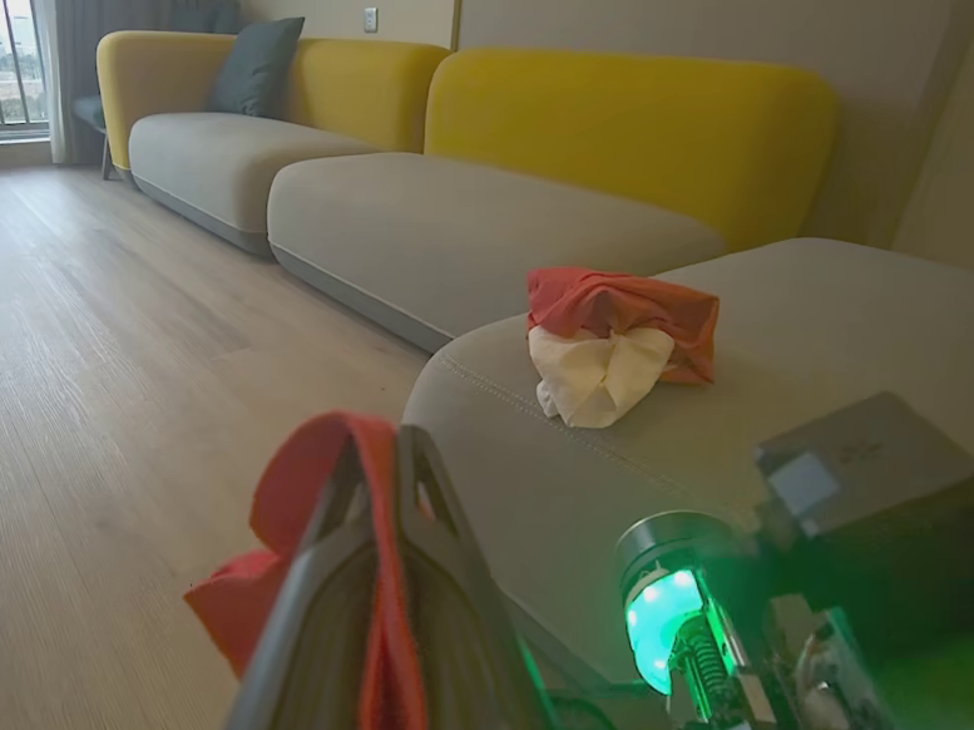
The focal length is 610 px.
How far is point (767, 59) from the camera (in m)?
1.55
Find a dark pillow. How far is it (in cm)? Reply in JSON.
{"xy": [246, 90], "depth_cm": 252.9}
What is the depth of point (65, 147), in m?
3.20
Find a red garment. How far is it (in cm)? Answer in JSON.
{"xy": [592, 301], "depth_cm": 57.5}
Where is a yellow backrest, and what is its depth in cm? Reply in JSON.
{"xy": [692, 134], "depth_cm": 140.5}
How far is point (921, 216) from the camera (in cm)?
146.3
